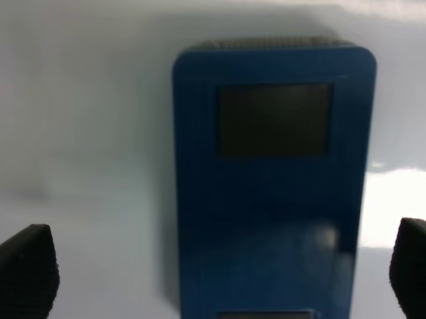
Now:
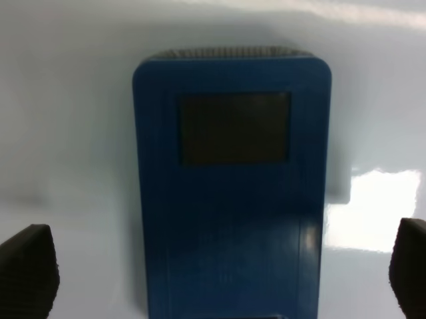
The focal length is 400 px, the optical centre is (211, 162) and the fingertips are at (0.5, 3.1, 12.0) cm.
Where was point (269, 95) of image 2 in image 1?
[310, 87]
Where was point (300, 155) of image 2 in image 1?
[342, 148]
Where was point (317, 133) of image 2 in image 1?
[361, 125]
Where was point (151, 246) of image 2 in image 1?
[187, 238]
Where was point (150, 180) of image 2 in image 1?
[187, 172]
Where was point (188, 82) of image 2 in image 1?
[230, 73]
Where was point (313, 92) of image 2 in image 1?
[356, 83]
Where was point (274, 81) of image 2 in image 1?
[319, 71]
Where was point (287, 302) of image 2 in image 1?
[320, 299]
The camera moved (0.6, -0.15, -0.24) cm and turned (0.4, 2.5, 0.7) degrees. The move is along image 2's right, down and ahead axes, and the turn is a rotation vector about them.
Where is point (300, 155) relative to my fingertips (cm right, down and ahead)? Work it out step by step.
Same point in image 1: (342, 148)
Lens distortion: small
With the camera's turn undone = (342, 148) rotated by (-0.4, -2.5, -0.7) degrees = (323, 149)
Parallax in x = 323 - 300 = 23 px
Pixels from centre = 323 - 211 = 112 px
Depth = (focal length * move right - pixels from centre * move ahead) / parallax = (400 * 0.6 - 112 * (-0.24)) / 23 = (240 - (-26.88)) / 23 = 266.88 / 23 = 11.6 cm
Right of the camera = (x - centre x) * depth / focal length = (300 - 211) * 11.6 / 400 = 2.6 cm
Down from the camera = (y - centre y) * depth / focal length = (155 - 162) * 11.6 / 400 = -0.2 cm
From the fingertips = (right, down, depth) - fingertips = (2.6, -0.2, 11.6) - (0.5, 3.1, 12.0) = (2.1, -3.3, -0.4) cm
Is that point where the fingertips would close? no
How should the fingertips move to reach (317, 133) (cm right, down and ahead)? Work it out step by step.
Same point in image 1: (361, 125)
Lens distortion: small
With the camera's turn undone = (361, 125) rotated by (-0.4, -2.5, -0.7) degrees = (341, 127)
Parallax in x = 341 - 317 = 24 px
Pixels from centre = 341 - 211 = 130 px
Depth = (focal length * move right - pixels from centre * move ahead) / parallax = (400 * 0.6 - 130 * (-0.24)) / 24 = (240 - (-31.2)) / 24 = 271.2 / 24 = 11.3 cm
Right of the camera = (x - centre x) * depth / focal length = (317 - 211) * 11.3 / 400 = 3.0 cm
Down from the camera = (y - centre y) * depth / focal length = (133 - 162) * 11.3 / 400 = -0.8 cm
From the fingertips = (right, down, depth) - fingertips = (3.0, -0.8, 11.3) - (0.5, 3.1, 12.0) = (2.5, -3.9, -0.7) cm
Is that point where the fingertips would close? no
